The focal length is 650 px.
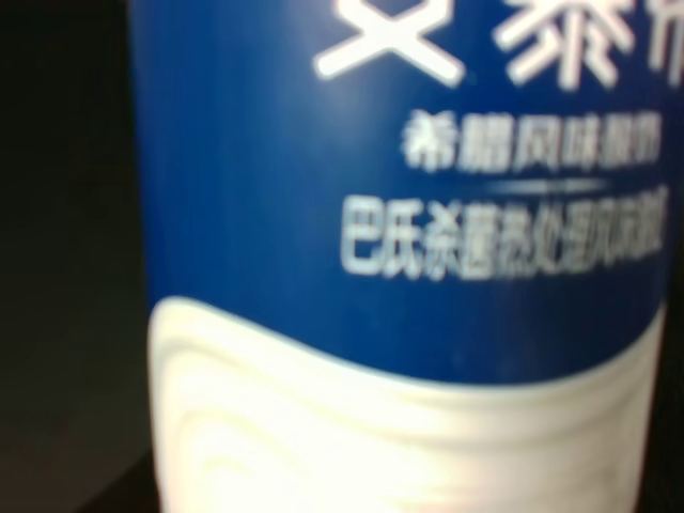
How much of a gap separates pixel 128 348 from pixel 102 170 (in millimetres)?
103

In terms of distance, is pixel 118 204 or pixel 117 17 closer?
pixel 118 204

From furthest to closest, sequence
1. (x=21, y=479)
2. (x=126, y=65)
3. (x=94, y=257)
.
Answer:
1. (x=126, y=65)
2. (x=94, y=257)
3. (x=21, y=479)

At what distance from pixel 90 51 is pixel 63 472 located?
0.237 meters

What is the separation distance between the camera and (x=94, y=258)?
0.352 metres

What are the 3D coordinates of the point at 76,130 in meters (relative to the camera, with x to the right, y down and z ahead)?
(-0.151, -0.069, 0.374)

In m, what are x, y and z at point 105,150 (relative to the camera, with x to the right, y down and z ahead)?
(-0.133, -0.058, 0.371)

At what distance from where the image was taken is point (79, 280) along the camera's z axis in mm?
348

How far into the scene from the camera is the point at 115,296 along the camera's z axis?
0.346 m

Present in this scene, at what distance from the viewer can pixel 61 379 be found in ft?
1.092

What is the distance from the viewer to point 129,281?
13.71 inches

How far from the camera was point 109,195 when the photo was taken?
363 millimetres

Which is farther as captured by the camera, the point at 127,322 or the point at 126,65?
the point at 126,65

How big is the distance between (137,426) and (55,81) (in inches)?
8.08

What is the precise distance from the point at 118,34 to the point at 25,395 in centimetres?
21.3

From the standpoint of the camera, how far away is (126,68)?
0.385 m

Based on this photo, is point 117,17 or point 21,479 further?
point 117,17

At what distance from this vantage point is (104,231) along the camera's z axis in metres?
0.356

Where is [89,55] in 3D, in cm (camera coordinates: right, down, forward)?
(-14.9, -11.7, 38.8)

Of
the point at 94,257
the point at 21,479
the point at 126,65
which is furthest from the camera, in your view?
the point at 126,65

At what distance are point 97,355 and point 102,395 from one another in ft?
0.068

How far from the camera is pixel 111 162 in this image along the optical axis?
0.368m

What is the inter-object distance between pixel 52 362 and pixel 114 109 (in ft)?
0.480
